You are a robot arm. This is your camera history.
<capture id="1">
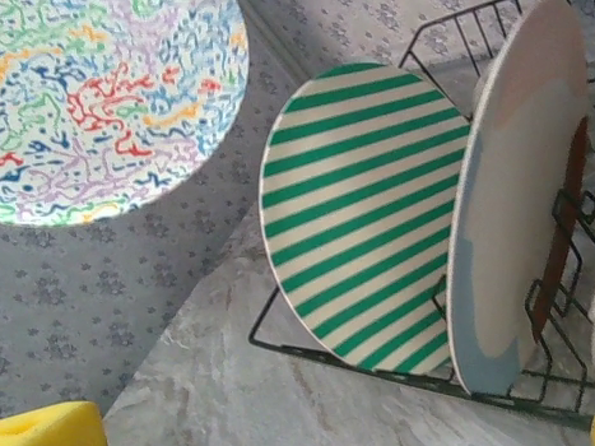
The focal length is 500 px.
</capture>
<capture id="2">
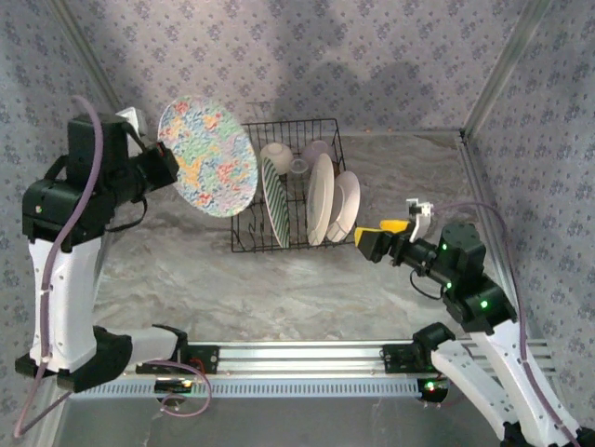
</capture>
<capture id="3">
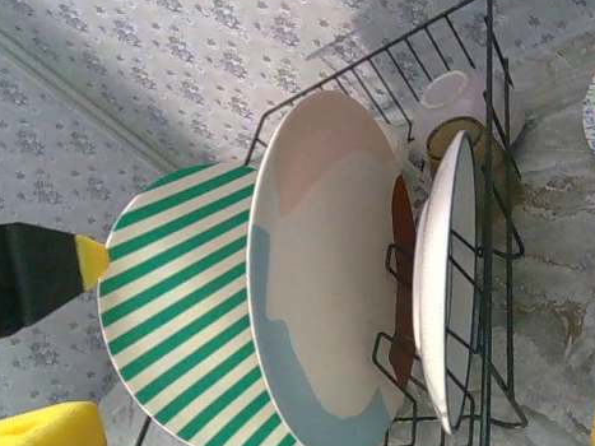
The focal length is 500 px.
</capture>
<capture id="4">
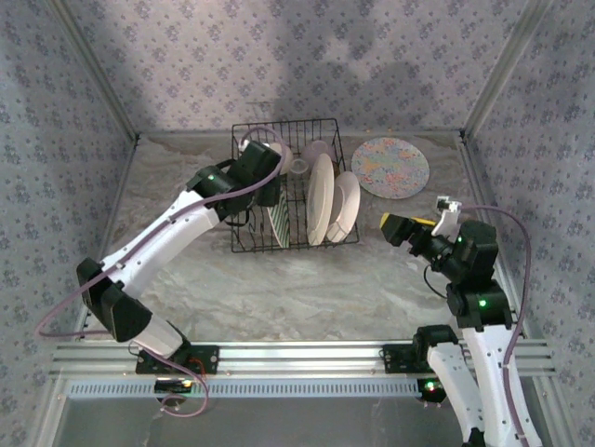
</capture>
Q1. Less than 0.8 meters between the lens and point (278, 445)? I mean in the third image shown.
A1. Yes.

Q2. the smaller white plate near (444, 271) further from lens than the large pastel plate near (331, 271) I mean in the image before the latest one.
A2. No.

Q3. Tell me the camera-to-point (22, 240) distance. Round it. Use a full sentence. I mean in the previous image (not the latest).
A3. Looking through the camera, point (22, 240) is about 0.29 meters away.

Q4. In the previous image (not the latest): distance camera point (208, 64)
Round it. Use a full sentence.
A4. Looking through the camera, point (208, 64) is about 0.80 meters away.

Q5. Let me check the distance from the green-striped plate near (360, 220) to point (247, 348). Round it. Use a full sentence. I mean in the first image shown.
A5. The direct distance between the green-striped plate near (360, 220) and point (247, 348) works out to 0.33 meters.

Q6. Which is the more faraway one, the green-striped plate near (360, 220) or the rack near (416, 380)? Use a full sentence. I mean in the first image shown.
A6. Comparing the rack near (416, 380) and the green-striped plate near (360, 220), the more distant object is the green-striped plate.

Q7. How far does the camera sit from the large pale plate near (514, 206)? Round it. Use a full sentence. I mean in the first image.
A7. Relative to the camera, the large pale plate near (514, 206) sits at a depth of 0.28 meters.

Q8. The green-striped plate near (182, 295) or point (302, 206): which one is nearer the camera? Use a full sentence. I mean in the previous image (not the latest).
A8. In the depth comparison of the green-striped plate near (182, 295) and point (302, 206), the closer one is point (302, 206).

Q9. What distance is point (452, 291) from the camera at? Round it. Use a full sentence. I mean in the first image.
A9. The depth of point (452, 291) is 0.23 meters.

